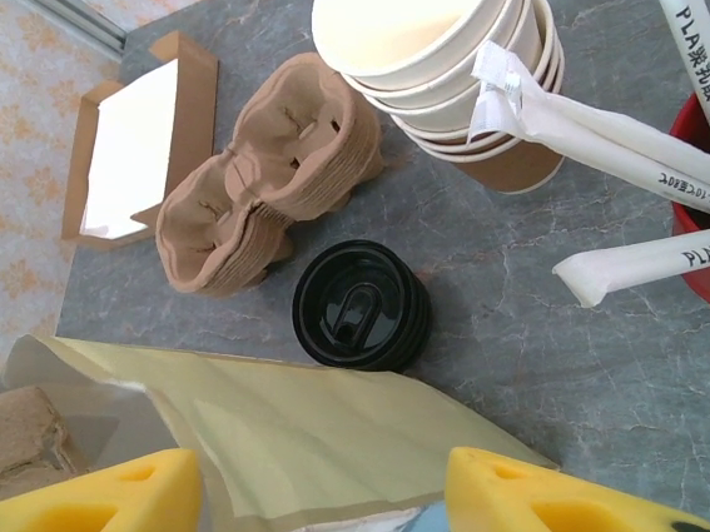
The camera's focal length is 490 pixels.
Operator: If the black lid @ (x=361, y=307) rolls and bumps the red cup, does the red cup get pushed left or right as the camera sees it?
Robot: right
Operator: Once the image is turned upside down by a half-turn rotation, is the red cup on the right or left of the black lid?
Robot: left
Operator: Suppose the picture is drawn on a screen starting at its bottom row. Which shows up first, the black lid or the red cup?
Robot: the black lid
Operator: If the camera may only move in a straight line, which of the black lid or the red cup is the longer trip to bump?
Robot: the black lid
